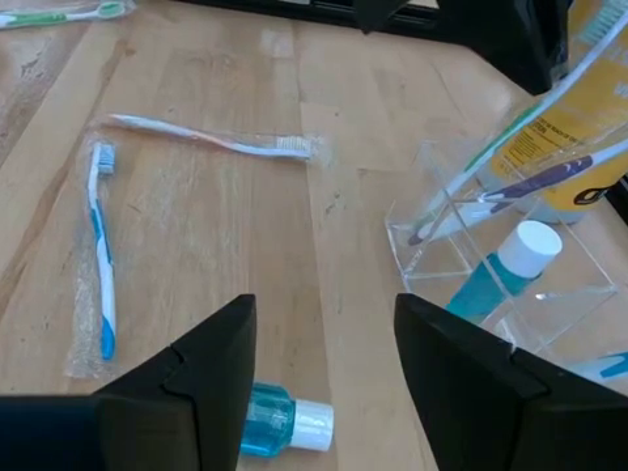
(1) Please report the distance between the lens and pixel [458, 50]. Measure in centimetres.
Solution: 61 cm
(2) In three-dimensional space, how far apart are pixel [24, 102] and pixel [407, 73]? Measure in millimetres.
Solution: 414 mm
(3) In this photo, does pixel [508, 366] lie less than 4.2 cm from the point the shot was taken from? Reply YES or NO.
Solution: NO
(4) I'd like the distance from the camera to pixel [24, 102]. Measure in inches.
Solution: 14 in
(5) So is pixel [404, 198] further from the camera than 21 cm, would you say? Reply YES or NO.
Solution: YES
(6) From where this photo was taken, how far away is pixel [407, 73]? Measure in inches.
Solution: 21 in
